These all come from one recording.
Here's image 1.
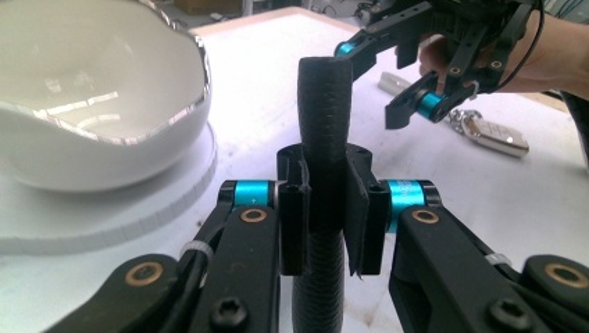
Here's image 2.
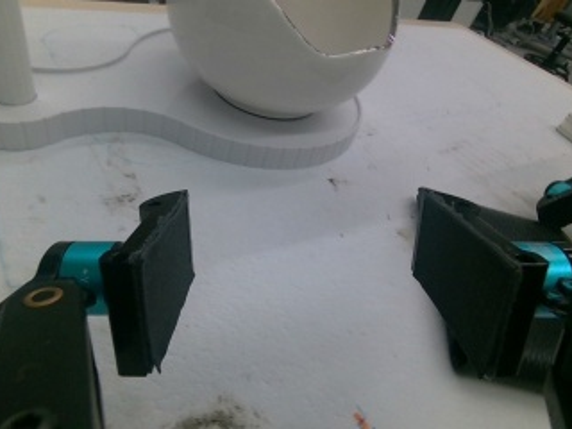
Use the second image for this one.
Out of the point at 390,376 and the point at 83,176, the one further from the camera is the point at 83,176.
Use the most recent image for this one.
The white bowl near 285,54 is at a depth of nineteen centimetres.
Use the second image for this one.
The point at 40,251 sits fifteen centimetres from the camera.
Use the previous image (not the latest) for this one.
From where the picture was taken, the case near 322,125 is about ten centimetres away.
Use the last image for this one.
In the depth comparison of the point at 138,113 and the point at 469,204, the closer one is the point at 469,204.
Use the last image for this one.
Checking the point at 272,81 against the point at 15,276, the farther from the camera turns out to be the point at 272,81.
